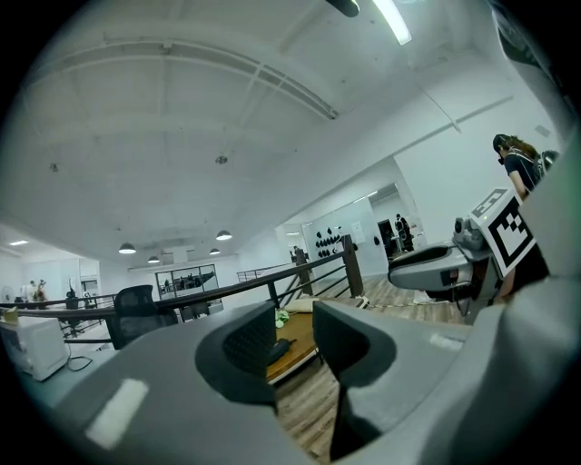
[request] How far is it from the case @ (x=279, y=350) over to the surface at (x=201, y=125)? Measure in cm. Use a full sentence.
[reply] Measured point to point, the case @ (x=279, y=350) and the surface at (x=201, y=125) are 290.5 centimetres apart.
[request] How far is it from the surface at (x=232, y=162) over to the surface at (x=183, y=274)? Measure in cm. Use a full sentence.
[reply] Measured point to point, the surface at (x=232, y=162) and the surface at (x=183, y=274) are 473.6 centimetres apart.
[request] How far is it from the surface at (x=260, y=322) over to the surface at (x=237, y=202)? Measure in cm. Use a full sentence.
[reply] Measured point to point, the surface at (x=260, y=322) and the surface at (x=237, y=202) are 436.4 centimetres apart.
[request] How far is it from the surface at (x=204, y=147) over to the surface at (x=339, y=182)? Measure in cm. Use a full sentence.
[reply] Measured point to point, the surface at (x=204, y=147) and the surface at (x=339, y=182) are 252.4 centimetres apart.
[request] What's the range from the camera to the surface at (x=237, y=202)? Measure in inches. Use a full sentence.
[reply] In this image, the depth of the surface at (x=237, y=202) is roughly 157.0 inches.
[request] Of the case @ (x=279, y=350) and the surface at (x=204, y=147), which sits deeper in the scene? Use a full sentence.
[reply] Checking the case @ (x=279, y=350) against the surface at (x=204, y=147), the farther from the camera turns out to be the surface at (x=204, y=147).
